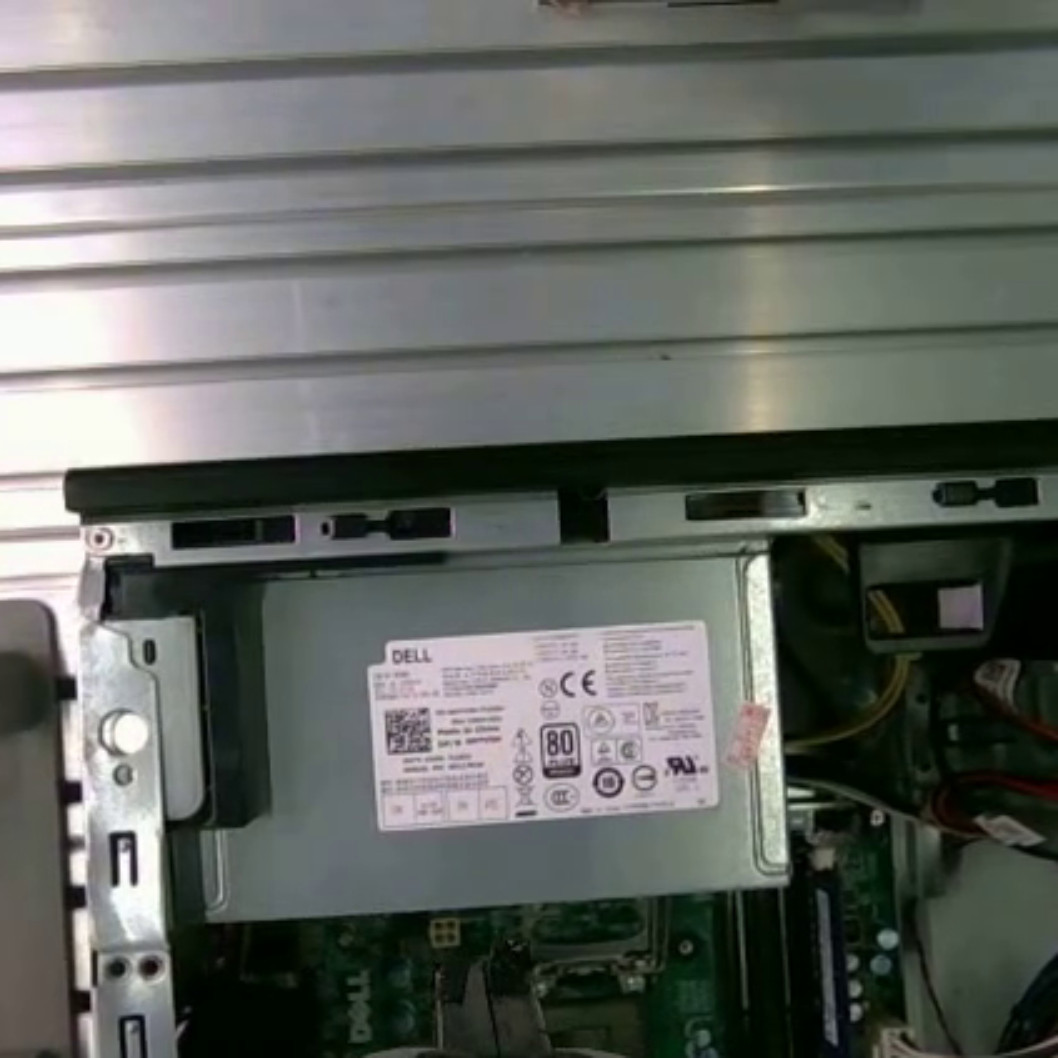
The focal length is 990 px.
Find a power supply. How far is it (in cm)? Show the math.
Position in the image: (506, 741)
Edge pixels: (266, 746), (748, 717)
Apparent size = √((748 − 266)² + (746 − 717)²) = 483 px
True size ≈ 10.9 cm
Distance = focal length × true size ÷ apparent size = 990 × 10.9 ÷ 483 = 22.3 cm
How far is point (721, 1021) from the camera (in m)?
0.362
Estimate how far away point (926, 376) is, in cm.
39.1
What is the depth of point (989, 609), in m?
0.229
